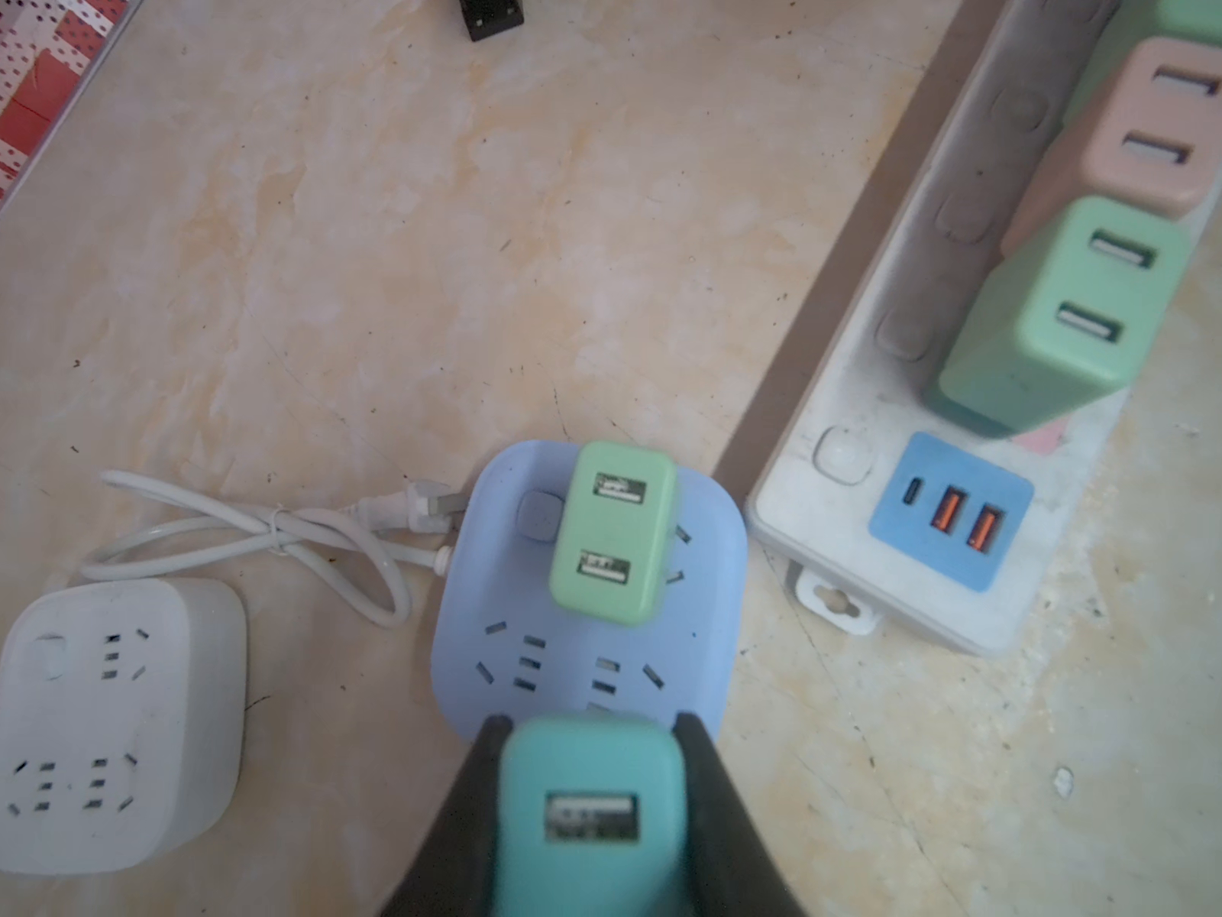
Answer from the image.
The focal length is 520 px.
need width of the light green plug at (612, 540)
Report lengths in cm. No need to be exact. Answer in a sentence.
The estimated width of the light green plug at (612, 540) is 3cm.
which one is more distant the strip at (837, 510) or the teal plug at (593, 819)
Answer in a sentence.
Comparing the teal plug at (593, 819) and the strip at (837, 510), the more distant object is the strip.
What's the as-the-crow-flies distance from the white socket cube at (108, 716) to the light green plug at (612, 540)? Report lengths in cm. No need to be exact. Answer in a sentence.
Between the white socket cube at (108, 716) and the light green plug at (612, 540), the distance is 22cm.
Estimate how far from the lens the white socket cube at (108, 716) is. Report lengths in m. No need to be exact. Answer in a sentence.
The white socket cube at (108, 716) sits 0.20m from the camera.
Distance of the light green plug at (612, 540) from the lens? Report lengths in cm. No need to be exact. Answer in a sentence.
From where the picture was taken, the light green plug at (612, 540) is about 12cm away.
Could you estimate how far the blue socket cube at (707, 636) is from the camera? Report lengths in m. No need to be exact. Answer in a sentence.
Along the camera's viewing axis, the blue socket cube at (707, 636) is 0.16m out.
